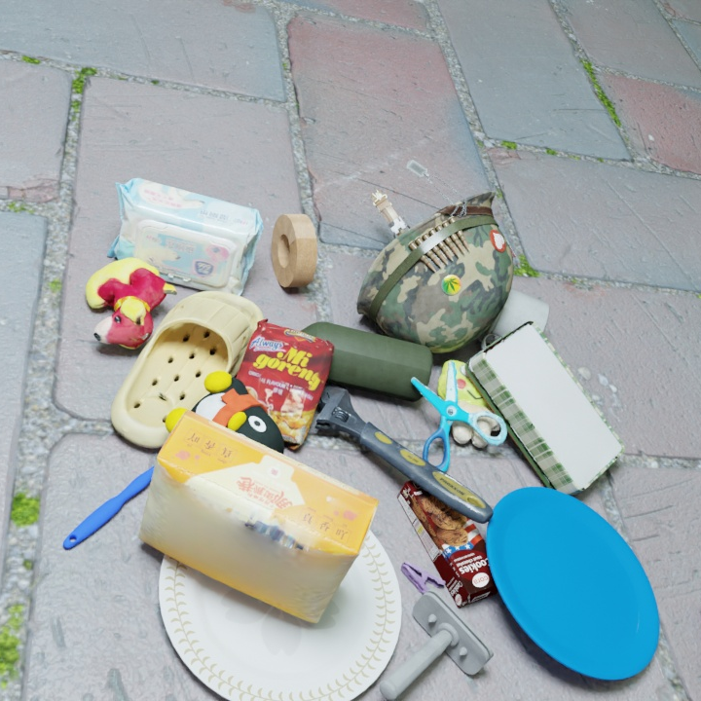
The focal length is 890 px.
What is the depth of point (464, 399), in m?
1.080
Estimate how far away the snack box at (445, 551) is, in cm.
97.0
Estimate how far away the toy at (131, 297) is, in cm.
104.1
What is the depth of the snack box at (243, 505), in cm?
82.3
